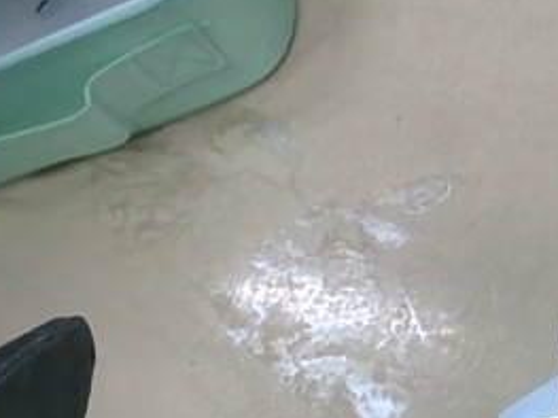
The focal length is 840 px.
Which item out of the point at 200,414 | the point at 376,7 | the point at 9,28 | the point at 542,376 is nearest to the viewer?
the point at 542,376

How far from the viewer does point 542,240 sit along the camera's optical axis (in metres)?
0.314

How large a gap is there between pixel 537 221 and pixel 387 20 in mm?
119

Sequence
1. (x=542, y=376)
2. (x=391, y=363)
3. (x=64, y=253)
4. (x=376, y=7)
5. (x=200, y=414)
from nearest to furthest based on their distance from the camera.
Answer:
(x=542, y=376) → (x=391, y=363) → (x=200, y=414) → (x=376, y=7) → (x=64, y=253)

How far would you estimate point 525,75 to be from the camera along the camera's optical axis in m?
0.339

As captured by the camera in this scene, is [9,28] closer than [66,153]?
No

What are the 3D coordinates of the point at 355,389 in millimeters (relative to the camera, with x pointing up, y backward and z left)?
(-71, -327, -30)

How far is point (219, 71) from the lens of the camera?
0.375 m

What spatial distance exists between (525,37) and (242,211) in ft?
0.468

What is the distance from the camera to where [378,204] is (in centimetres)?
34.9

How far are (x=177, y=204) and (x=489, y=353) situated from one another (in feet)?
0.533

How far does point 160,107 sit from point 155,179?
3.6cm

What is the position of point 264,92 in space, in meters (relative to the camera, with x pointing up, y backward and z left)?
(0.054, -0.393, 0.007)

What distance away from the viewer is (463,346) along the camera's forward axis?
1.029 ft

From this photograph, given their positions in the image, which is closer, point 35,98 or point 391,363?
point 391,363

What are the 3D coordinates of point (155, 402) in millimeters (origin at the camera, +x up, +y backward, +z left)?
(-84, -365, 53)

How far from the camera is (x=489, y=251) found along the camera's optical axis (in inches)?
12.66

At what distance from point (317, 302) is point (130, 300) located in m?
0.094

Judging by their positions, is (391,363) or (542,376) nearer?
(542,376)

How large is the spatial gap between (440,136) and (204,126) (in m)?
0.117

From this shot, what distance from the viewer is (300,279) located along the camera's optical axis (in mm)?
354

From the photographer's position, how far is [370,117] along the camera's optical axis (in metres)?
0.364

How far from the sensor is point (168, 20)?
33.8cm
